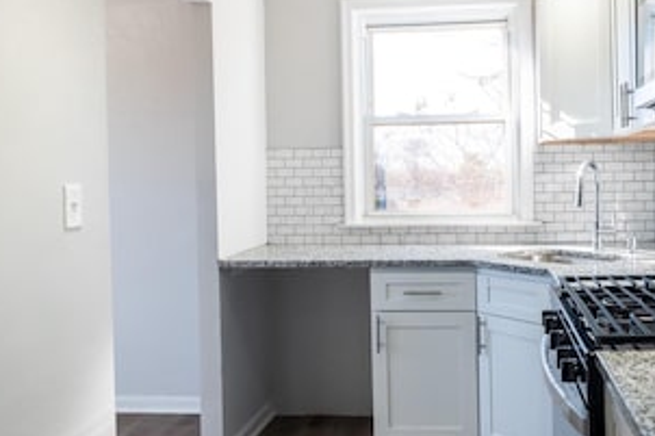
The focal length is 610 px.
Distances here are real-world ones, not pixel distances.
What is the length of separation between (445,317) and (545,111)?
105cm

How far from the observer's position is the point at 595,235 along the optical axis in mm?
2702

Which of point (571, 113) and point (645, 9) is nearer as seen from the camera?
point (645, 9)

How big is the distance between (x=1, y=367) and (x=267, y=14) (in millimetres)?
2228

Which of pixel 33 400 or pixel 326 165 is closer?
pixel 33 400

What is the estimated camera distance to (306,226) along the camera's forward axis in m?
3.30

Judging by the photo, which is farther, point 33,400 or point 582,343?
point 33,400

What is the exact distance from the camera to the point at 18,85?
163 centimetres

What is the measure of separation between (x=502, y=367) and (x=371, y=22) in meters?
1.85

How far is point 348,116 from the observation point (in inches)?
125

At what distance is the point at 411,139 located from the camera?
321cm

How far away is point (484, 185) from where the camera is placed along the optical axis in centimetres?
312

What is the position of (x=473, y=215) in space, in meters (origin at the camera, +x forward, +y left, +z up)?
(3.13, -0.78, 0.02)

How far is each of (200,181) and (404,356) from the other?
3.86 feet

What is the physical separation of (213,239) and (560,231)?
167cm

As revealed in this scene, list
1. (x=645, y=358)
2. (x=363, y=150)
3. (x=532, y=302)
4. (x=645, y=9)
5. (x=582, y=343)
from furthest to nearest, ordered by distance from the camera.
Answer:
1. (x=363, y=150)
2. (x=532, y=302)
3. (x=645, y=9)
4. (x=582, y=343)
5. (x=645, y=358)

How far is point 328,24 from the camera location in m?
3.18

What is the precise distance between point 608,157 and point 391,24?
4.31ft

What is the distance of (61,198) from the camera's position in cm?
179

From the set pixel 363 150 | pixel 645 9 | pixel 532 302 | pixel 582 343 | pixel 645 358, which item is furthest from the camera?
pixel 363 150

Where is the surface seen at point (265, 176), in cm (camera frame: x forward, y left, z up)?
(333, 30, 23)

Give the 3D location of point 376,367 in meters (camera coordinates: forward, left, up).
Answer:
(2.72, -0.23, -0.65)

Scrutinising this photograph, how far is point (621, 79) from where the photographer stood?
2.16 metres
